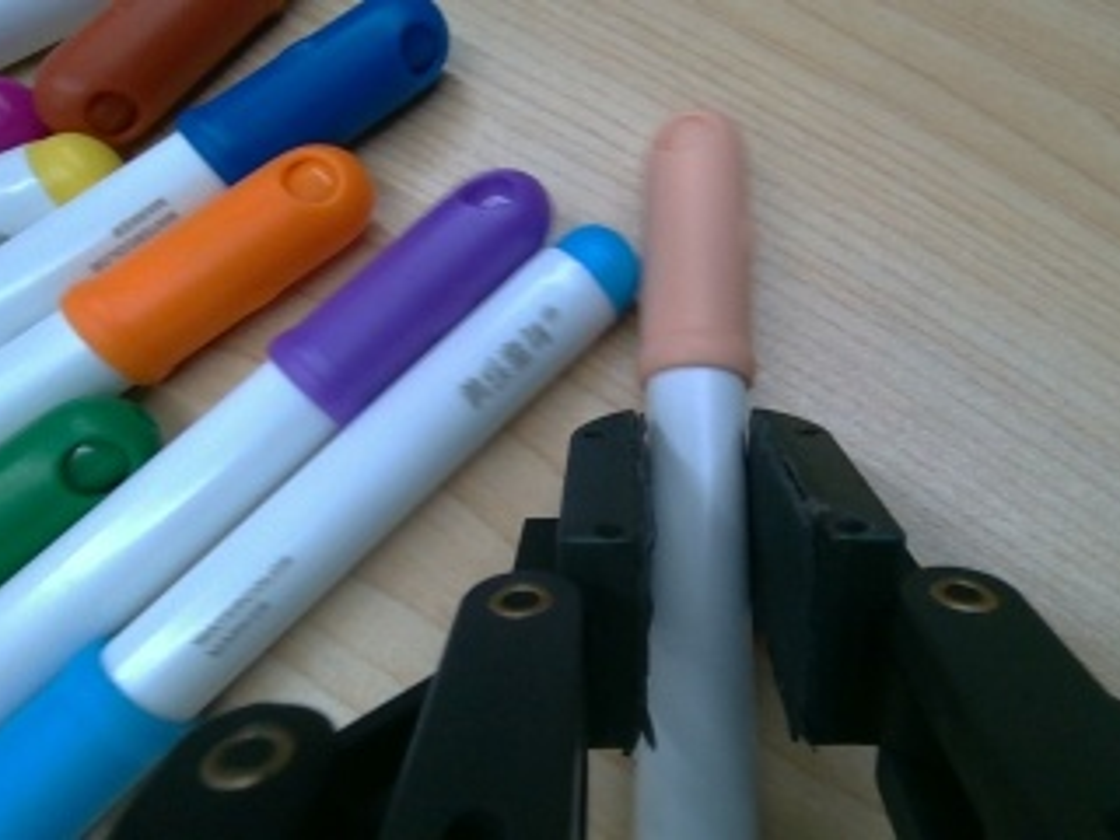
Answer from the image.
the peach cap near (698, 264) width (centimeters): 1.5
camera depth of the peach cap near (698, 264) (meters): 0.099
